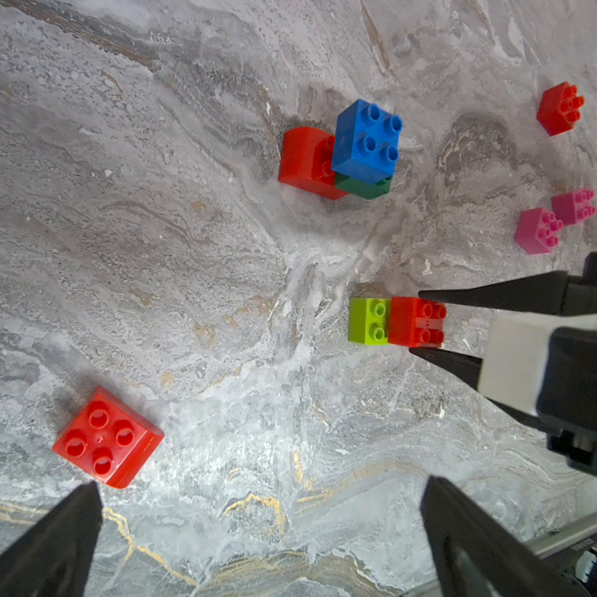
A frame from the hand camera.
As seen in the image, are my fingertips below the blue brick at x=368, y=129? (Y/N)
Y.
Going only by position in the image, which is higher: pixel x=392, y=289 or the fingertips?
Pixel x=392, y=289.
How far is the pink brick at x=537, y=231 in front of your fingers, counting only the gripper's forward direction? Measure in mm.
249 mm.
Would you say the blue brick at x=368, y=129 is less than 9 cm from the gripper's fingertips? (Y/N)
N.
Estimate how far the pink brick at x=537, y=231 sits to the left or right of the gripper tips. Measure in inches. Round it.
10 in to the right.
